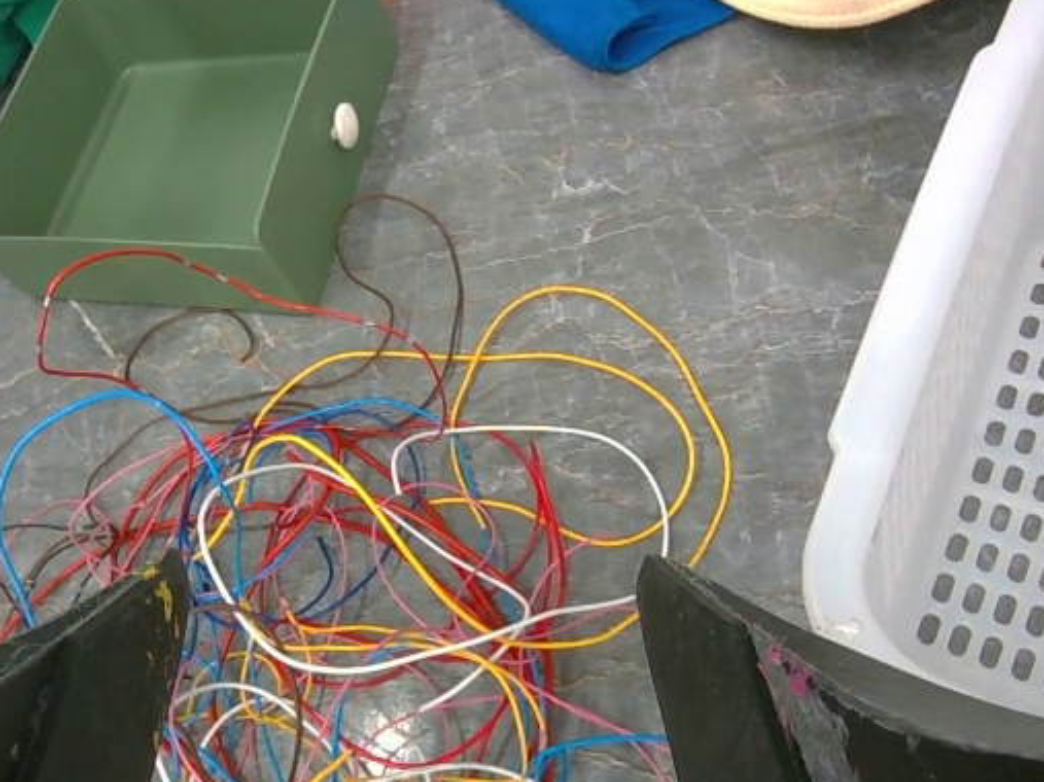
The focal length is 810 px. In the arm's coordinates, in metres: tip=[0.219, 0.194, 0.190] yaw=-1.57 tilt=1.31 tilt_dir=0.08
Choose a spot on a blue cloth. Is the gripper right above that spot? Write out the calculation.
Blue cloth: pixel (612, 21)
Going straight down, the gripper lands at: (537, 697)
Gap right in the image: about 0.058 m
Gap up in the image: about 0.330 m
Image right, in the arm's axes = (cos(yaw), sin(yaw)) = (cos(-1.57), sin(-1.57)) = (0.001, -1.000)
Image up, in the arm's axes = (-sin(yaw), cos(yaw)) = (1.000, 0.001)
Move = gap right * image right + gap up * image up = 0.058 * (0.001, -1.000) + 0.330 * (1.000, 0.001) = (0.330, -0.058) m
Target = tip + move = (0.219, 0.194) + (0.330, -0.058) = (0.549, 0.136) m
Distance to move = sqrt(0.330^2 + (-0.058)^2) = 0.335 m
Lined up (within 0.02 m)? 0.335 >= 0.02, so no
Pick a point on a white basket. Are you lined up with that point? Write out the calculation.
White basket: pixel (946, 548)
Going straight down, the gripper lands at: (537, 697)
Gap right in the image: about 0.145 m
Gap up in the image: about 0.049 m
Image right, in the arm's axes = (cos(yaw), sin(yaw)) = (cos(-1.57), sin(-1.57)) = (0.001, -1.000)
Image up, in the arm's axes = (-sin(yaw), cos(yaw)) = (1.000, 0.001)
Move = gap right * image right + gap up * image up = 0.145 * (0.001, -1.000) + 0.049 * (1.000, 0.001) = (0.049, -0.145) m
Target = tip + move = (0.219, 0.194) + (0.049, -0.145) = (0.268, 0.049) m
Distance to move = sqrt(0.049^2 + (-0.145)^2) = 0.153 m
Lined up (within 0.02 m)? 0.153 >= 0.02, so no
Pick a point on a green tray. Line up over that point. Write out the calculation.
Green tray: pixel (167, 120)
Going straight down, the gripper lands at: (537, 697)
Gap right in the image: about -0.208 m
Gap up in the image: about 0.356 m
Image right, in the arm's axes = (cos(yaw), sin(yaw)) = (cos(-1.57), sin(-1.57)) = (0.001, -1.000)
Image up, in the arm's axes = (-sin(yaw), cos(yaw)) = (1.000, 0.001)
Move = gap right * image right + gap up * image up = -0.208 * (0.001, -1.000) + 0.356 * (1.000, 0.001) = (0.356, 0.208) m
Target = tip + move = (0.219, 0.194) + (0.356, 0.208) = (0.575, 0.402) m
Distance to move = sqrt(0.356^2 + 0.208^2) = 0.412 m
Lined up already (within 0.02 m)? 0.412 >= 0.02, so no
